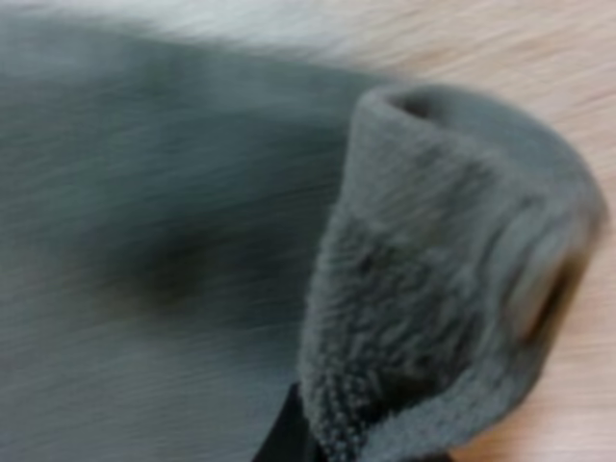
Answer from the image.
range to the spot at pixel (267, 370): 15.6 cm
the spot at pixel (222, 245) camera distance: 14.2 cm
estimated depth of the spot at pixel (501, 56): 14.0 cm
sensor-to-spot at pixel (403, 31) distance: 13.8 cm
which farther the spot at pixel (152, 400) or the spot at pixel (261, 78): the spot at pixel (152, 400)
